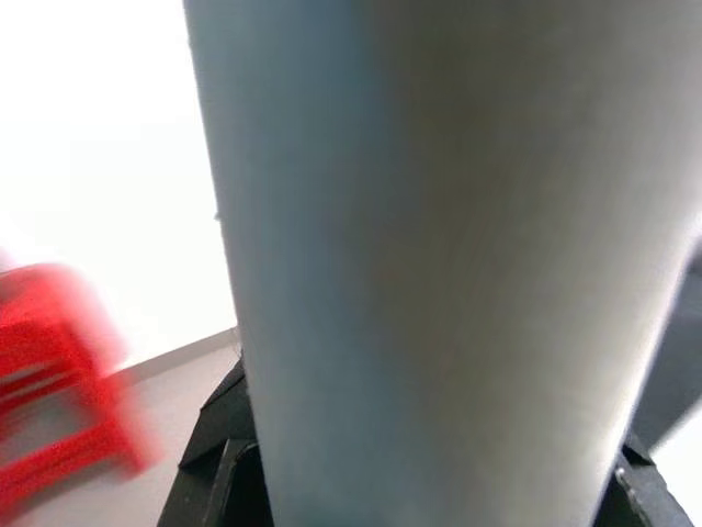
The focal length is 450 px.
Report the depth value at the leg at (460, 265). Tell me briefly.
Depth: 0.047 m.
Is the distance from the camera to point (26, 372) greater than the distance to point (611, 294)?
Yes.
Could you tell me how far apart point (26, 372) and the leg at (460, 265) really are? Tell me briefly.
Around 1.039 m, point to point.
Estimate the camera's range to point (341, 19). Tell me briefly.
That's 0.042 m.
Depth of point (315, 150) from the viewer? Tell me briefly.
0.046 m or so.
